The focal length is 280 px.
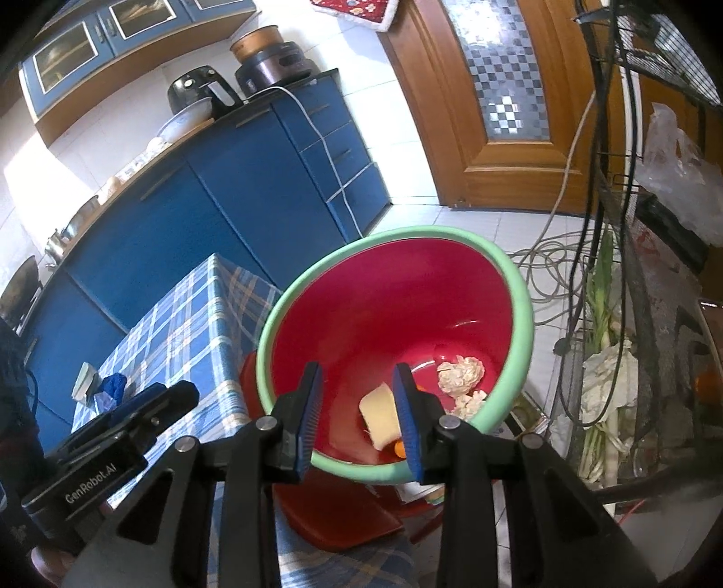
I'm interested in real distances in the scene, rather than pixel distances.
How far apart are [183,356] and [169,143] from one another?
772mm

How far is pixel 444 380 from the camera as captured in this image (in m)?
0.376

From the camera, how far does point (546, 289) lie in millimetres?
747

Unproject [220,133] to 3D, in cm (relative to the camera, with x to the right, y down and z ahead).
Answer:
(-43.2, -51.8, 67.9)

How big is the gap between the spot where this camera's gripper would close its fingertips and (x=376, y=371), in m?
0.304

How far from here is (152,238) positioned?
1.987 ft

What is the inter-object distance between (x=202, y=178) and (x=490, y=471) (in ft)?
2.945

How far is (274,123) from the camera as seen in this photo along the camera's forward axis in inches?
32.15

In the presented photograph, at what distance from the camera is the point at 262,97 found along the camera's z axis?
29.03 inches

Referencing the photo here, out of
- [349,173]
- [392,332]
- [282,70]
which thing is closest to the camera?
[392,332]

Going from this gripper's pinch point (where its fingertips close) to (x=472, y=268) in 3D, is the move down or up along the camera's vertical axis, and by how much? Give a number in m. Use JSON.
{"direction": "up", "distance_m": 0.066}

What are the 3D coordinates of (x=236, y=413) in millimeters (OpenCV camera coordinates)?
(-96, 90, 190)

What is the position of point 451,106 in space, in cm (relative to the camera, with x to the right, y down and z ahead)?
(34.3, -70.9, 80.0)

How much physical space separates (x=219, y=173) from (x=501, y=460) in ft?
3.018

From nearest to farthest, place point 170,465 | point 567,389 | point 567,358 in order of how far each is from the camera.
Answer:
point 170,465 < point 567,389 < point 567,358

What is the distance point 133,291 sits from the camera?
583mm

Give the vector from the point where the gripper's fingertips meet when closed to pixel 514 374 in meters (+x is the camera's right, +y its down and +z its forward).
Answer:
(0.093, 0.009, 0.014)

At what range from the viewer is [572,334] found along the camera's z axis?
543 mm

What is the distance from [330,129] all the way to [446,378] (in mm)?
1075

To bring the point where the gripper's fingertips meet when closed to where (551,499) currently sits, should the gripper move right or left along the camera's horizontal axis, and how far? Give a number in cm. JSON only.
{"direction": "right", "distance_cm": 4.9}

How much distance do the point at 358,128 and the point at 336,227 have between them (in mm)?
509

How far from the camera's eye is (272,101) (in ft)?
2.552

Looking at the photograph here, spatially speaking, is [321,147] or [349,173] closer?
[321,147]

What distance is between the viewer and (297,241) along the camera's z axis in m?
1.023

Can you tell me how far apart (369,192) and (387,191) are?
0.150m

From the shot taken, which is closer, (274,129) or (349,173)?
(274,129)

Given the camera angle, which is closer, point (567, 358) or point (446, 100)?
point (567, 358)
